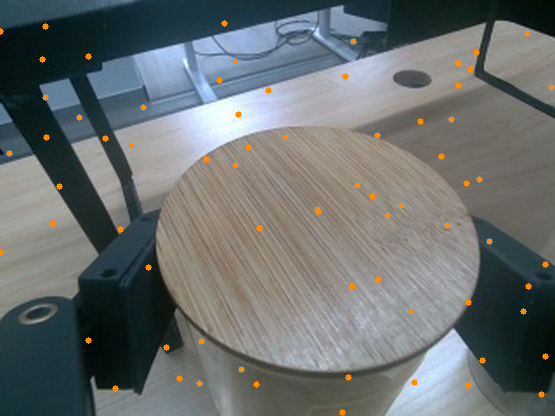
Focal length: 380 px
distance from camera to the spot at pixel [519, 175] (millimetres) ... 360
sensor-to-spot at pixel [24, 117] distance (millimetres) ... 123
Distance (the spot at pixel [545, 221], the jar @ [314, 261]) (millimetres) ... 340
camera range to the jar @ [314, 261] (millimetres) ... 63
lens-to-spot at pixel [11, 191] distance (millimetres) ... 392
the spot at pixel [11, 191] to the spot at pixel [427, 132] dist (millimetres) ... 453
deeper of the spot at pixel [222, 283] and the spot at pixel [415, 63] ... spot at pixel [415, 63]
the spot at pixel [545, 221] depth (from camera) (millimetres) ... 321
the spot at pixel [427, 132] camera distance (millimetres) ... 416
